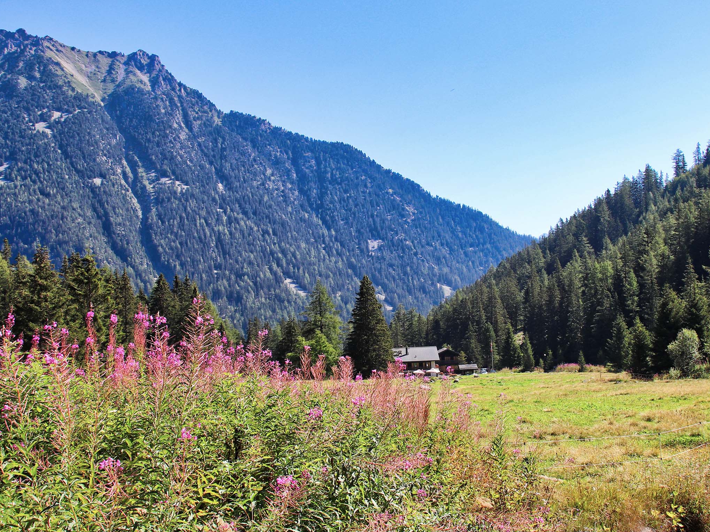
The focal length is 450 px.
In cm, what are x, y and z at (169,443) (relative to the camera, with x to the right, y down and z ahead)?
(-176, 171, 436)

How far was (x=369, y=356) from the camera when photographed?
148ft

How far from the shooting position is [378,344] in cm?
4577

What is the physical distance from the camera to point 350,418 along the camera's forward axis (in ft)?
20.8

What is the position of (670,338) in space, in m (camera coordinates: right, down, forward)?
(28.80, 6.65, 38.83)

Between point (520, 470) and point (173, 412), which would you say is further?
point (520, 470)

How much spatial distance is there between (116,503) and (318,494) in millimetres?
1944

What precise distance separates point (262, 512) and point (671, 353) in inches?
1531

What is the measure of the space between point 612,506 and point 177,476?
8.69 meters

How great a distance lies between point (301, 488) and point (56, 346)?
349 cm

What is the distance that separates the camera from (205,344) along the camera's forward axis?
569cm

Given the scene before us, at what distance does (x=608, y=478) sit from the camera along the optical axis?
33.3 ft

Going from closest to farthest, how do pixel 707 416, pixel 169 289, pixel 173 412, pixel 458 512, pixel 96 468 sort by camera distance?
pixel 96 468
pixel 173 412
pixel 458 512
pixel 707 416
pixel 169 289

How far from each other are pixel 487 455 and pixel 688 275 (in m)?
76.1

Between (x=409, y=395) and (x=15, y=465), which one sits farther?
(x=409, y=395)

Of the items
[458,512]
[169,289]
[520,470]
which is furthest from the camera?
[169,289]

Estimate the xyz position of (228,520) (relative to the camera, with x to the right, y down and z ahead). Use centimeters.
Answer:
(-123, 251, 438)

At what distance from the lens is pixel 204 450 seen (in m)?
4.49

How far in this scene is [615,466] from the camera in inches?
439

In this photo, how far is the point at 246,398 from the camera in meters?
5.93

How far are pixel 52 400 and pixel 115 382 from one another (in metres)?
2.31

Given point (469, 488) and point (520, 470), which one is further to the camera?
point (520, 470)

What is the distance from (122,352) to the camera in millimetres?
7670
